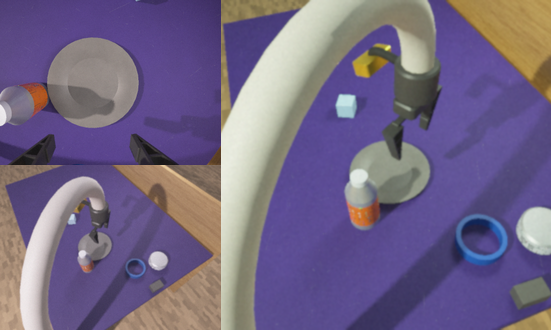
<question>Find out if the bottle at (18,104) is farther than 20 cm from the camera
True or false?</question>
<answer>false</answer>
<question>So how far is the plate at (93,82) from the bottle at (18,104)?</question>
<answer>around 14.6 cm</answer>
<question>Work out how far the spot at (43,37) is from the camera's viewpoint.</question>
<answer>around 24.9 cm</answer>
<question>I'd like to know the distance between the spot at (112,87) and the spot at (172,63).</question>
<answer>around 14.8 cm</answer>
<question>How far is it from the spot at (149,27) over to the spot at (69,19)?</question>
<answer>around 16.7 cm</answer>
<question>Say the depth of the spot at (78,118).</question>
<answer>around 25.7 cm</answer>
<question>What's the camera depth reading for the spot at (69,19)?</question>
<answer>around 25.4 cm</answer>
<question>Depth reading at the spot at (112,87)?</question>
<answer>around 27.1 cm</answer>
